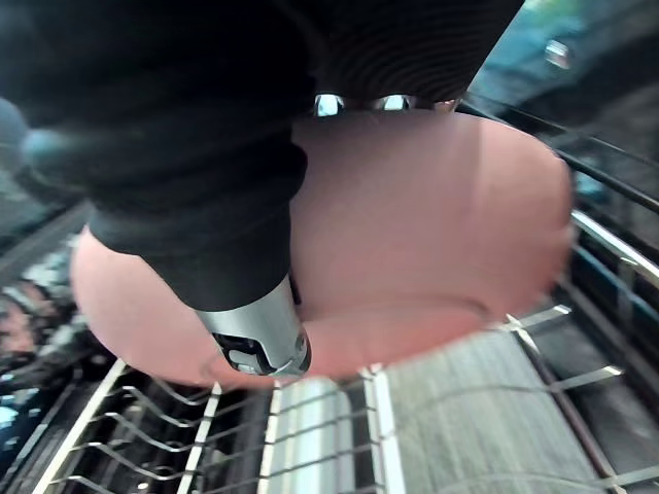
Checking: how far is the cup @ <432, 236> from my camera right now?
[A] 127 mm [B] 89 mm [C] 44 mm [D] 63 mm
[B] 89 mm
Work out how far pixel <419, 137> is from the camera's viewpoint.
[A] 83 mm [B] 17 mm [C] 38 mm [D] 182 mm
[A] 83 mm
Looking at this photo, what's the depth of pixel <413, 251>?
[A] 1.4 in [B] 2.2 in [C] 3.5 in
[C] 3.5 in
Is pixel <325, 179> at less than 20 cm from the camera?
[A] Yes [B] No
[A] Yes
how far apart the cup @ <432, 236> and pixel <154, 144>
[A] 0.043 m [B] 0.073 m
[B] 0.073 m
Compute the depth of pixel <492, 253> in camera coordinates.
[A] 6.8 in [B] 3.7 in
[B] 3.7 in
